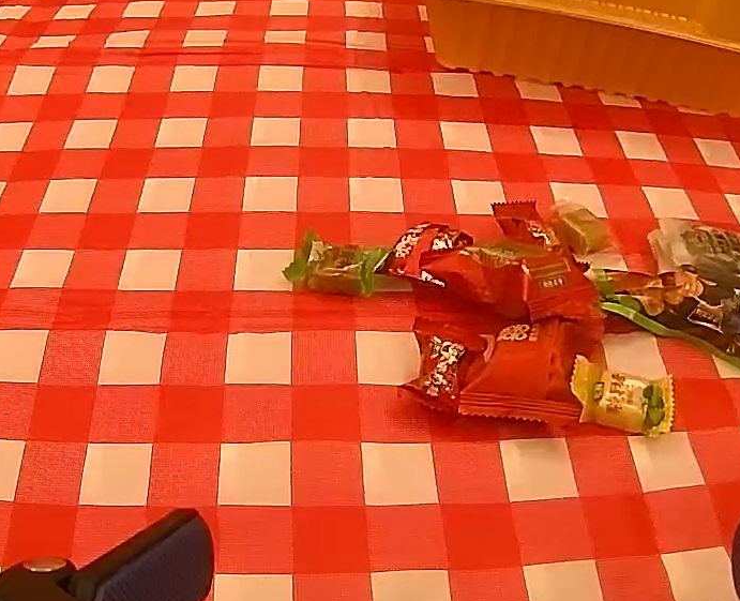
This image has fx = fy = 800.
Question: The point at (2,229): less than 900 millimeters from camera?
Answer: yes

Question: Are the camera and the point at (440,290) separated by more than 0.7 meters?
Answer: no

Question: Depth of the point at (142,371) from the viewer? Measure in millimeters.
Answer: The point at (142,371) sits about 328 millimeters away.

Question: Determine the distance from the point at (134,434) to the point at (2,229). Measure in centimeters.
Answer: roughly 15 centimeters

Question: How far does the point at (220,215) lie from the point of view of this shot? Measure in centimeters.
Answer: Somewhere near 40 centimeters.

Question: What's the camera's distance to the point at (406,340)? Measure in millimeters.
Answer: The depth is 345 millimeters.

